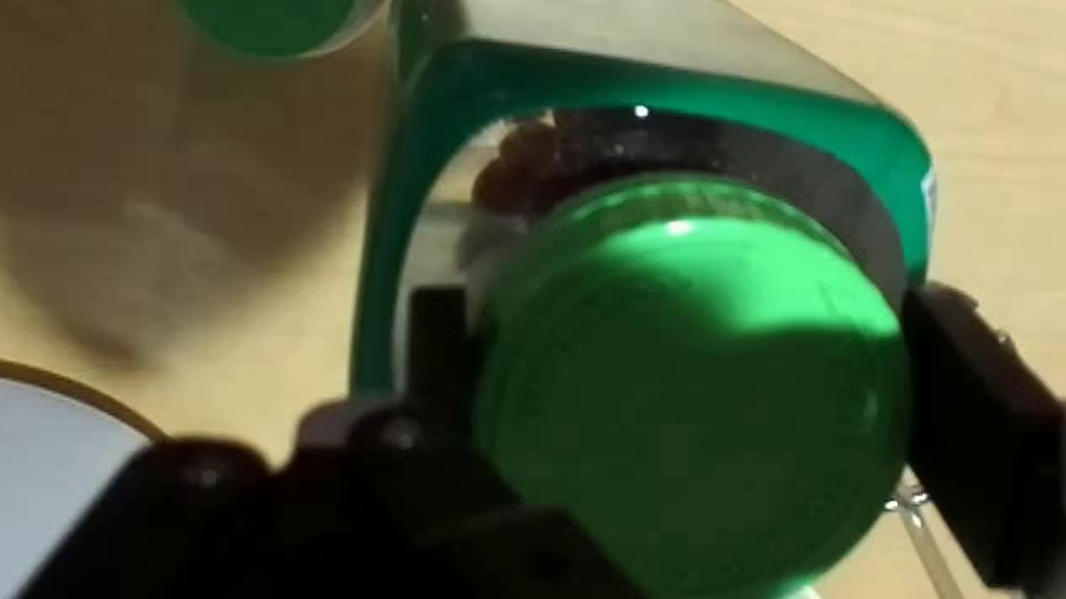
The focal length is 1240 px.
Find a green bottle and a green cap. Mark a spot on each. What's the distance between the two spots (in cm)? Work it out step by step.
Green bottle: pixel (658, 189), depth ≈ 15.4 cm
Green cap: pixel (695, 366), depth ≈ 14.8 cm
Offset in the image plane ≈ 2.2 cm
Depth offset = 15.4 − 14.8 = 0.6 cm
Straight-line distance = √(offset in the image plane² + depth offset²) = √(2.2² + 0.6²) = 2.3 cm
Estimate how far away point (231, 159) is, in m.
0.57
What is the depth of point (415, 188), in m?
0.18
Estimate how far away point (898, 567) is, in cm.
66.7
